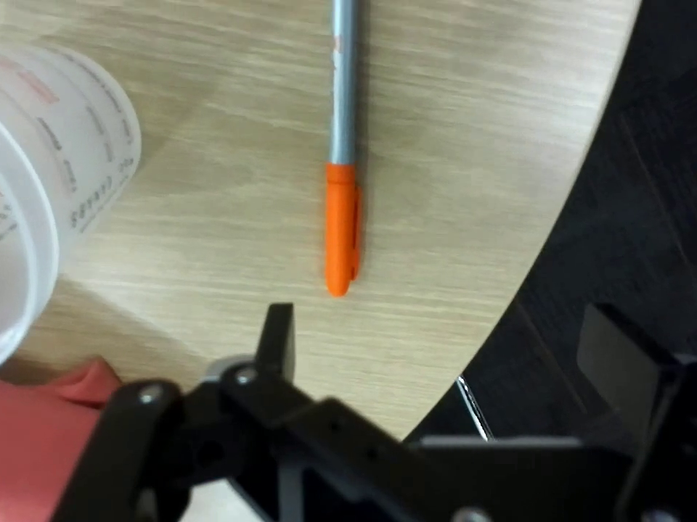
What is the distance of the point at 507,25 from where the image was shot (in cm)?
20.7

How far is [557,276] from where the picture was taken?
109.5 cm

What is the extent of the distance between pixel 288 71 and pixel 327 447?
16.7 centimetres

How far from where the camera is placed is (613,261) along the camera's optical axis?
3.559 ft

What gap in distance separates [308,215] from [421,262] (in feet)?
0.191

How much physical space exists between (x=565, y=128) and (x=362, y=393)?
166 mm

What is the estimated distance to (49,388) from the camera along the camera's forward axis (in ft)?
0.880

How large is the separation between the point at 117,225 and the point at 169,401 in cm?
16.2

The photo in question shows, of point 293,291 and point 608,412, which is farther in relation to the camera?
point 608,412

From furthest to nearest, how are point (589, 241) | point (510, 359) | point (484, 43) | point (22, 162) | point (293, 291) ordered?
point (510, 359) → point (589, 241) → point (293, 291) → point (484, 43) → point (22, 162)

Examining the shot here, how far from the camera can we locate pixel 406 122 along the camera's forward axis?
0.223m

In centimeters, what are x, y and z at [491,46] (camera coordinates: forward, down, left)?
(21.0, -8.4, -5.6)

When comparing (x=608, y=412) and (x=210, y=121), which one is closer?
(x=210, y=121)

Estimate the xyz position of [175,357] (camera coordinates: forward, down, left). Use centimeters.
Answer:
(27.9, 5.1, 9.1)

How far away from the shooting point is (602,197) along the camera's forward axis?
1.020 meters

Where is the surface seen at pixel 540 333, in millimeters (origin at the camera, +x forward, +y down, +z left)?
(1158, 156, -413)

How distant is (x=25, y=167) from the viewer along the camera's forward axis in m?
0.127

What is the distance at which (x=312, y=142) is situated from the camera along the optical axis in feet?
0.742

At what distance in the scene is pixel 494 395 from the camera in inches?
48.57

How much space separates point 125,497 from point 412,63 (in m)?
0.185

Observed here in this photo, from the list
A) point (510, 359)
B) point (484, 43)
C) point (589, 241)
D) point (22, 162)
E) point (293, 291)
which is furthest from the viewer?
point (510, 359)

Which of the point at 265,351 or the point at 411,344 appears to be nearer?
the point at 265,351

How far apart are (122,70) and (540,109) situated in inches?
6.70
